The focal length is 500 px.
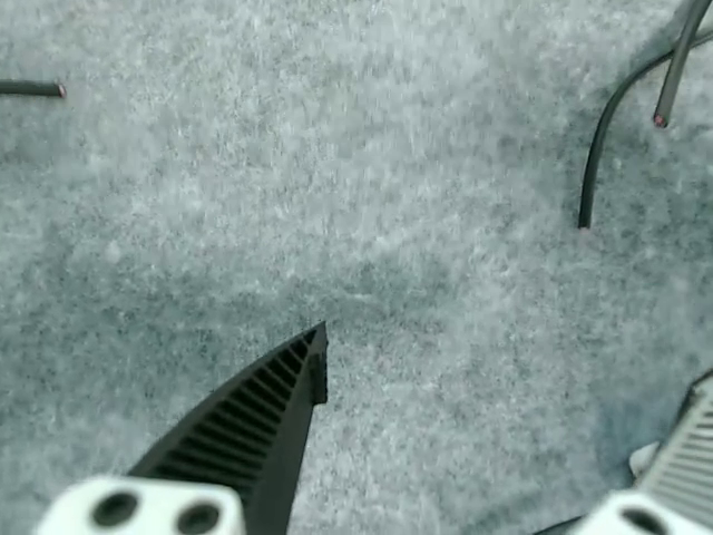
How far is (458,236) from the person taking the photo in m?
0.18

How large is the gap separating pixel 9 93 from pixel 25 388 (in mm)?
112

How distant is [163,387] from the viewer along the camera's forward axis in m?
0.17

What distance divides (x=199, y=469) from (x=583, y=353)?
0.13 meters

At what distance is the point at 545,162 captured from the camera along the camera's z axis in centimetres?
17.9

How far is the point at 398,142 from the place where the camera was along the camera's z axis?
18.3 cm

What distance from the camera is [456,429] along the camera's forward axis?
6.52 inches

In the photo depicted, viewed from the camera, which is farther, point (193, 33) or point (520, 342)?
point (193, 33)

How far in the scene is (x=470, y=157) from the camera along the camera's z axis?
181 mm

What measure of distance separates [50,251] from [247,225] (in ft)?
0.23

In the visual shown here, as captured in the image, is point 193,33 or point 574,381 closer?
point 574,381

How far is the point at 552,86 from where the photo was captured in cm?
18.4

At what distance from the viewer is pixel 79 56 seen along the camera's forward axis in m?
0.19

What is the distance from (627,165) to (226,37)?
0.507 ft

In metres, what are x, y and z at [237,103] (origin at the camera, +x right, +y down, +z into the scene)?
(-0.044, -0.061, 0.188)

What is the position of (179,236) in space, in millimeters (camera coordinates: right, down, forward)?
(-63, -11, 180)

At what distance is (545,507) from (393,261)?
93 mm

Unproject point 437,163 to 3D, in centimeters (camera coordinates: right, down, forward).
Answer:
(2.9, -3.8, 18.1)

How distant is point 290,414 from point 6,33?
198 mm

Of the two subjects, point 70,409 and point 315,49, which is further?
point 315,49

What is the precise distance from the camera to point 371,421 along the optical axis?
167mm
